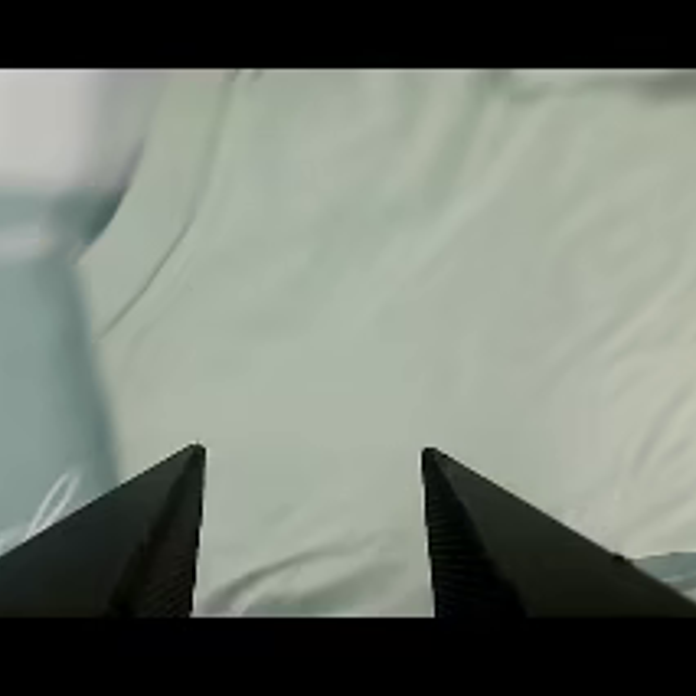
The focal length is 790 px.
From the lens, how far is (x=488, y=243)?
311mm

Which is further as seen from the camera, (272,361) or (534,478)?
(534,478)

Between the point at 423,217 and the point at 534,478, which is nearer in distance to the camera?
the point at 423,217

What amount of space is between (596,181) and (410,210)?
0.298 feet

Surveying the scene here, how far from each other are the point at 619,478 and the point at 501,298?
185 mm

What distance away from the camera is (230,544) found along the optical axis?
0.324 m

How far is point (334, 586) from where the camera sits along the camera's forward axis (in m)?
0.374

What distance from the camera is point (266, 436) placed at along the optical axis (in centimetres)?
30.3

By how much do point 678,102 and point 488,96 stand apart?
9.9 centimetres

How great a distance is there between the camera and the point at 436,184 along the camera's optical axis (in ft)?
0.927

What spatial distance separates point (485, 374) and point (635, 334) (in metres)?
0.094

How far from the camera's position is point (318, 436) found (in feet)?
1.042

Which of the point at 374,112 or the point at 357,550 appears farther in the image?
the point at 357,550

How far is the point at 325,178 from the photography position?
25.8 centimetres

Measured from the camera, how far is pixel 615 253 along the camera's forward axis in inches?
13.90

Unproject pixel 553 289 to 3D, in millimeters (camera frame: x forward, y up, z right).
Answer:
(344, 26, 90)

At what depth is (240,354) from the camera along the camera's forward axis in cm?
27.8

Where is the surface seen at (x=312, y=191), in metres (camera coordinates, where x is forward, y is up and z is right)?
(0.258, 0.052, -0.012)

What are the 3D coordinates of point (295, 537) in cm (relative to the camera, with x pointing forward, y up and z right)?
(34.1, -8.3, -2.3)

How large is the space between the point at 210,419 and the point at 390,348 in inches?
3.03

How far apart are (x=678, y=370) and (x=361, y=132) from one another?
0.261 m
